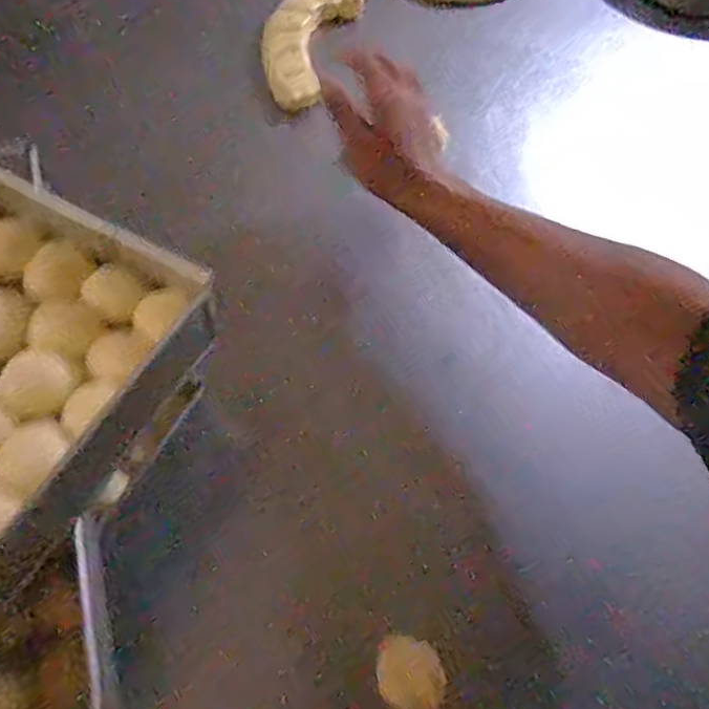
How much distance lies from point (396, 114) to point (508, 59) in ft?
1.146

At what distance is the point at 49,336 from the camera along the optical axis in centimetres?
36.2

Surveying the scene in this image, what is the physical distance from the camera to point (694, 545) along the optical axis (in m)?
0.417

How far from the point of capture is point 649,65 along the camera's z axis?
0.830 metres

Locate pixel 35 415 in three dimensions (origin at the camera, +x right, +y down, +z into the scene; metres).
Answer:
(-0.182, 0.034, 0.341)

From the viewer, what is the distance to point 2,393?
344 millimetres

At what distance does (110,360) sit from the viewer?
1.186 feet

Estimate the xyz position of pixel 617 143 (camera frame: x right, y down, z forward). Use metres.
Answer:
(0.410, -0.332, 0.926)

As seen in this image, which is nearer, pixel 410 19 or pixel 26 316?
pixel 26 316

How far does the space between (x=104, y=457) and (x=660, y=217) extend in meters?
0.921

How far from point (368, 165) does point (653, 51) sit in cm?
57.0

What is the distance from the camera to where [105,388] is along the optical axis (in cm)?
35.3

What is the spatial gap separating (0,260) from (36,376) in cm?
9.0

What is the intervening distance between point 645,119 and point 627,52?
0.107 meters

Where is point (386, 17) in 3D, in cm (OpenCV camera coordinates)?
(4.2, -44.2, 75.7)

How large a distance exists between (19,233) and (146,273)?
0.303ft

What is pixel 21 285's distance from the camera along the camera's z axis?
0.375m

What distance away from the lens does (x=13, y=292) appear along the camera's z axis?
0.373 meters

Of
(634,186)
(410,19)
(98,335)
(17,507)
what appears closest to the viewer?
(17,507)

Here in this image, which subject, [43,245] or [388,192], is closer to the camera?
[43,245]

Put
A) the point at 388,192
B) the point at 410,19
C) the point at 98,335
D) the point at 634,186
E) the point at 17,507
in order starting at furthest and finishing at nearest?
1. the point at 634,186
2. the point at 410,19
3. the point at 388,192
4. the point at 98,335
5. the point at 17,507

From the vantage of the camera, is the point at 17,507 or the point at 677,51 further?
the point at 677,51

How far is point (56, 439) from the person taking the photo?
33.3cm
